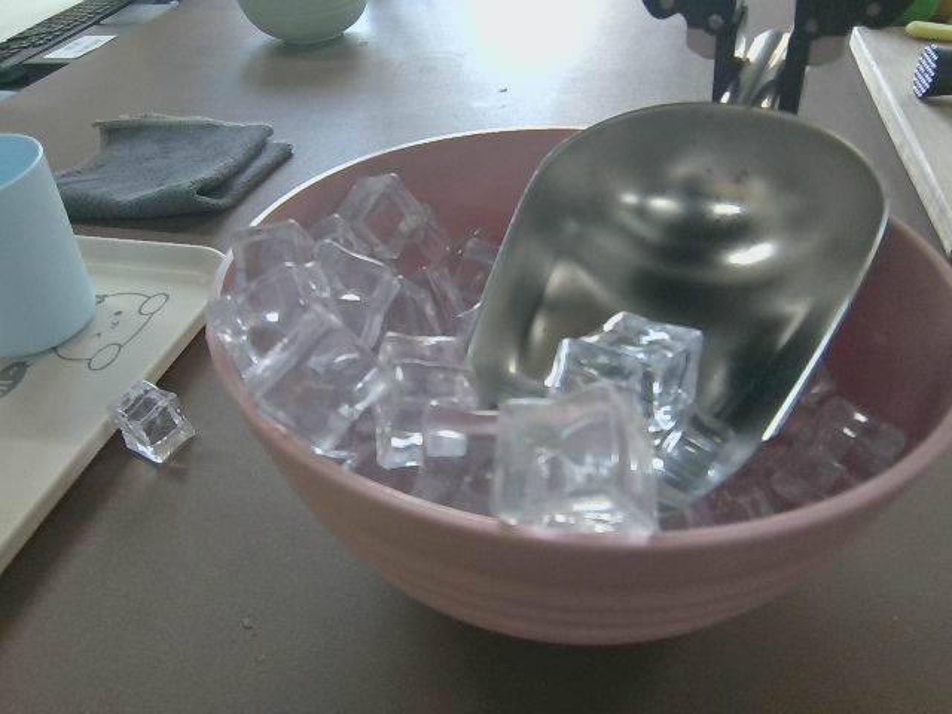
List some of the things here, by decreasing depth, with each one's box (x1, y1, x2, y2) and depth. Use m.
- gray cloth: [57, 115, 292, 220], 0.471 m
- white cutting board: [851, 28, 952, 253], 0.422 m
- white tray: [0, 237, 222, 571], 0.365 m
- light blue cup: [0, 134, 95, 357], 0.322 m
- clear plastic ice cube: [109, 381, 195, 464], 0.272 m
- clear plastic ice cube: [231, 220, 314, 290], 0.200 m
- pink bowl: [208, 129, 952, 644], 0.193 m
- clear plastic ice cube: [253, 309, 388, 455], 0.185 m
- clear plastic ice cube: [205, 265, 330, 381], 0.180 m
- clear plastic ice cube: [491, 382, 656, 533], 0.136 m

